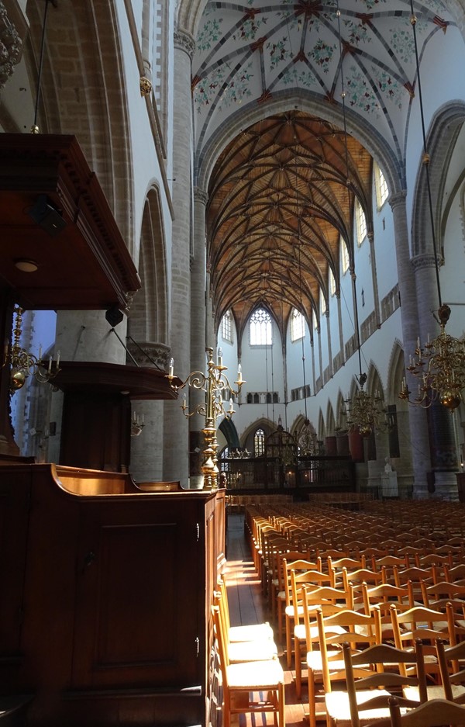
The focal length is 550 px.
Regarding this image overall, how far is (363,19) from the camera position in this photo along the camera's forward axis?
17.4 metres

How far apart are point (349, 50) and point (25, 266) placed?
18485mm

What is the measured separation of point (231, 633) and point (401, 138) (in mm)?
19229

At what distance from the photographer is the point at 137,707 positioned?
2.46 m

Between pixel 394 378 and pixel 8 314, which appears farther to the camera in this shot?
pixel 394 378

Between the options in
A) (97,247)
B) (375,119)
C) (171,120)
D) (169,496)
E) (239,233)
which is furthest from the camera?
(239,233)

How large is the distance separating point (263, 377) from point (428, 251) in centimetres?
2668

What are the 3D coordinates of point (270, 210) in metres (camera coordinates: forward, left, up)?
(31.05, -2.12, 8.63)

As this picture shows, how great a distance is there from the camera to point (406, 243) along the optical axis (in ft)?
60.4

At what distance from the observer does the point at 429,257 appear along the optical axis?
703 inches

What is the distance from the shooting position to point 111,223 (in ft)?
12.8

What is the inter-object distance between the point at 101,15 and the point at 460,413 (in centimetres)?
1554

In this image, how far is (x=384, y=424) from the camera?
20391mm

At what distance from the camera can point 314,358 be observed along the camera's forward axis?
38.6m

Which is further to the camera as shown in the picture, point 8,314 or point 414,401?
point 414,401

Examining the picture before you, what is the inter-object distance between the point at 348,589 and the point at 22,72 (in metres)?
6.93

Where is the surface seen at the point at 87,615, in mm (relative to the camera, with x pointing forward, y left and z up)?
(2527, 665, -1158)

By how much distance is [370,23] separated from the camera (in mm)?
17453

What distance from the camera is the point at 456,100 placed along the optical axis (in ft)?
48.0

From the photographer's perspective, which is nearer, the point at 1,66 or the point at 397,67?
the point at 1,66

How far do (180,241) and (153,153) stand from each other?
116 inches

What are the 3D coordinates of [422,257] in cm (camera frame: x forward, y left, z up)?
(1786, -618, 345)

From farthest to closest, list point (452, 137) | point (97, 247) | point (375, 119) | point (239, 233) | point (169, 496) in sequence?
point (239, 233) → point (375, 119) → point (452, 137) → point (97, 247) → point (169, 496)
